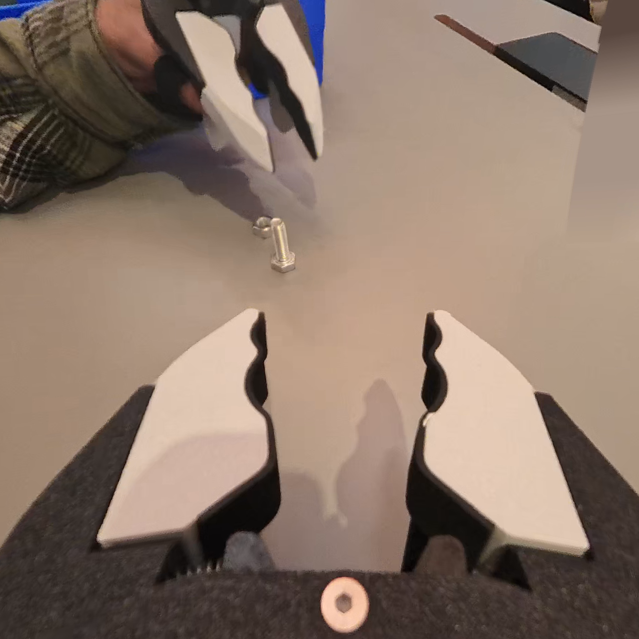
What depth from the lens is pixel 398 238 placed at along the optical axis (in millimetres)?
290

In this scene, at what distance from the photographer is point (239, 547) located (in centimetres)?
5.9

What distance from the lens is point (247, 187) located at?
33.9cm

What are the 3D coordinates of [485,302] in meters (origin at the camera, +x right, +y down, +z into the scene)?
(0.112, -0.010, 0.247)

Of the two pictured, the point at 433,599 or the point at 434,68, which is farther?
the point at 434,68

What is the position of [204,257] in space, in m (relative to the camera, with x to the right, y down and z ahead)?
(-0.083, -0.045, 0.292)

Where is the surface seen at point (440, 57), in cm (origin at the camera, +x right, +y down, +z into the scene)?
(14.8, -31.3, 46.7)

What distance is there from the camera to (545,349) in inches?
8.77

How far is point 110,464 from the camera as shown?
0.073 m

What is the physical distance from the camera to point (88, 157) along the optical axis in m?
0.339

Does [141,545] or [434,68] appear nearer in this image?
[141,545]

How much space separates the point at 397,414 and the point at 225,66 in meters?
0.224

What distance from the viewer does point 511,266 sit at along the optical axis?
265 millimetres

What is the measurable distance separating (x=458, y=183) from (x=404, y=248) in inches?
3.63

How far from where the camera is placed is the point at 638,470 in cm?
17.7

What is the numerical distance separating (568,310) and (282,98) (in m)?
0.234

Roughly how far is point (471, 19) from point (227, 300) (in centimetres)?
55.1

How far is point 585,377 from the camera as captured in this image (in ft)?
0.688

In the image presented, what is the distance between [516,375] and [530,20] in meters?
0.645

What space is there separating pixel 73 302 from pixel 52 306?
0.013m
